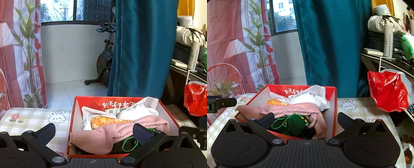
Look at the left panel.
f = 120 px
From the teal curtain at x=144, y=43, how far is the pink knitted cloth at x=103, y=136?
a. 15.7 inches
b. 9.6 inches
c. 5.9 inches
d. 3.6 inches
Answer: a
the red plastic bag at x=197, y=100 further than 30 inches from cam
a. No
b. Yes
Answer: a
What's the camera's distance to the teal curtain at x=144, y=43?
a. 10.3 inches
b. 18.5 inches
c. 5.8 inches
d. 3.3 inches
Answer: b
